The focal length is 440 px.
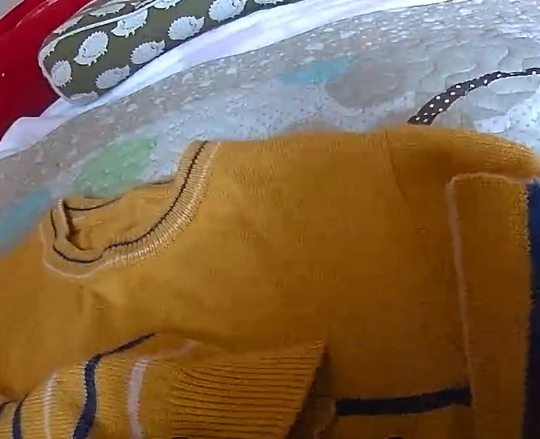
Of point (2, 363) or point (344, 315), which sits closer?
point (344, 315)

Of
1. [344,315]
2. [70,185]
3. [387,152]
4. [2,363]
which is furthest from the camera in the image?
[70,185]

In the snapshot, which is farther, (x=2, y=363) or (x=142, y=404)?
(x=2, y=363)

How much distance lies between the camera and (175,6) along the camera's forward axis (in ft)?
1.434

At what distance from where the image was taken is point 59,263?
0.237 m

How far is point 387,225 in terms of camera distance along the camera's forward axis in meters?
0.152

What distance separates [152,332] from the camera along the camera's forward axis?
168 mm

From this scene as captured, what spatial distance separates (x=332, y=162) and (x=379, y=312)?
7.2 centimetres

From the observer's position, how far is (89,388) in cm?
12.8

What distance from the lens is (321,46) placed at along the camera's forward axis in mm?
309

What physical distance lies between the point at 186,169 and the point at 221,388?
0.130 m

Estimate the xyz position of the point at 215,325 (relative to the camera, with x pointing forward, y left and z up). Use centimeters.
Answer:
(16.0, 2.1, -4.0)

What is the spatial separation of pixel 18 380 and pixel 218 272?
0.407 feet

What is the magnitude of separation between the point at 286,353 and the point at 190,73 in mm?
315

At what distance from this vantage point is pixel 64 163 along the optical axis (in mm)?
360

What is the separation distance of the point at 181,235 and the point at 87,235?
83 millimetres

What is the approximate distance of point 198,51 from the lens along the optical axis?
432 mm

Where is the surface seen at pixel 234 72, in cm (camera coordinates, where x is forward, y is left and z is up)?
(33.5, 2.8, 12.0)

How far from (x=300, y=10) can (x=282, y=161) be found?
0.295 m

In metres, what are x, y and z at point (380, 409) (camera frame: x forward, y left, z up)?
(0.113, -0.032, -0.053)

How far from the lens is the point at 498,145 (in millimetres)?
141

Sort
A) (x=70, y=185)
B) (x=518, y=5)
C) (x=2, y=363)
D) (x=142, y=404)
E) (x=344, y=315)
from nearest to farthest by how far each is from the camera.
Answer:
1. (x=142, y=404)
2. (x=344, y=315)
3. (x=2, y=363)
4. (x=518, y=5)
5. (x=70, y=185)

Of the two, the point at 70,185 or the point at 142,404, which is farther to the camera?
the point at 70,185
